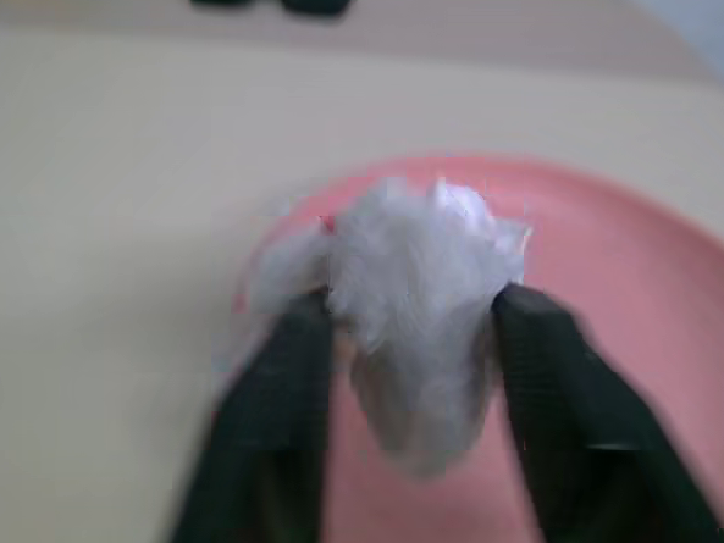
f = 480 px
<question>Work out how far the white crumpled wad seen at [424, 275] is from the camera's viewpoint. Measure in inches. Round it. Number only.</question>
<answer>3</answer>
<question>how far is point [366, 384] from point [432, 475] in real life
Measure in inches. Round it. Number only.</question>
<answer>1</answer>
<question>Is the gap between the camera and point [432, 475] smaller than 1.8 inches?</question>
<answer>No.</answer>
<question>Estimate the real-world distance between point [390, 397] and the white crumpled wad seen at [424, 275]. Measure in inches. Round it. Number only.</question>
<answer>1</answer>
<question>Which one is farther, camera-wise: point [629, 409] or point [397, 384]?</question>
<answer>point [397, 384]</answer>
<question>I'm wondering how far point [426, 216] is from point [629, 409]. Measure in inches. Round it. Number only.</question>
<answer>2</answer>
